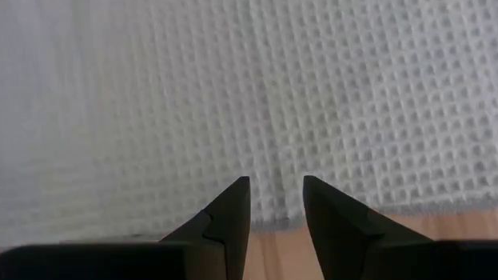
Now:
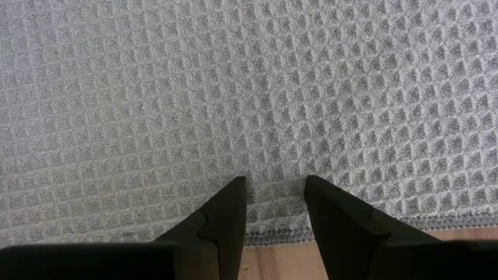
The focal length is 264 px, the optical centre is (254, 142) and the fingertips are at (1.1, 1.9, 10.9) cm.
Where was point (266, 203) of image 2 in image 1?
[268, 195]
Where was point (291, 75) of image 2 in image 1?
[286, 93]
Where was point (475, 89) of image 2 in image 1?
[433, 102]
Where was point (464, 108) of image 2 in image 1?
[425, 118]
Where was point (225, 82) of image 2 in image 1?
[233, 99]
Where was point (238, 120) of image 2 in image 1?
[244, 130]
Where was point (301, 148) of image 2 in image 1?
[296, 151]
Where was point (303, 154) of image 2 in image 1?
[297, 156]
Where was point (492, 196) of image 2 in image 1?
[451, 189]
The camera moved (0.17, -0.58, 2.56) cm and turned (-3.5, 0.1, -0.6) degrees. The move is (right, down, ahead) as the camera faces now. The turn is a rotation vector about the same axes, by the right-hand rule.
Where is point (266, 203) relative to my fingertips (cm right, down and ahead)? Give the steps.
Same point in image 1: (268, 195)
Lens distortion: small
With the camera's turn undone = (268, 195) rotated by (3.5, -0.1, 0.6) degrees = (267, 179)
Disparity in y = 179 - 203 = -24 px
Pixels from centre = 179 - 142 = 37 px
Depth = (focal length × move down - pixels from centre × move ahead) / disparity = (264 × (-0.58) - 37 × 2.56) / (-24) = (-153.12 - 94.72) / (-24) = -247.84 / (-24) = 10.3 cm
Right of the camera = (x - centre x) × depth / focal length = (266 - 254) × 10.3 / 264 = 0.5 cm
Down from the camera = (y - centre y) × depth / focal length = (203 - 142) × 10.3 / 264 = 2.4 cm
Offset = (right, down, depth) - fingertips = (0.5, 2.4, 10.3) - (1.1, 1.9, 10.9) = (-0.6, 0.5, -0.6) cm
Between the fingers? yes
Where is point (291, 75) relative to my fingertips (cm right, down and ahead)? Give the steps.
Same point in image 1: (286, 93)
Lens distortion: small
With the camera's turn undone = (286, 93) rotated by (3.5, -0.1, 0.6) degrees = (287, 76)
Disparity in x = 287 - 291 = -4 px, too small to triangulate
Depth ≈ 11.0 cm
Right of the camera = (x - centre x) × depth / focal length = (291 - 254) × 11.0 / 264 = 1.5 cm
Down from the camera = (y - centre y) × depth / focal length = (75 - 142) × 11.0 / 264 = -2.8 cm
Offset = (right, down, depth) - fingertips = (1.5, -2.8, 11.0) - (1.1, 1.9, 10.9) = (0.4, -4.7, 0.1) cm
Between the fingers? no
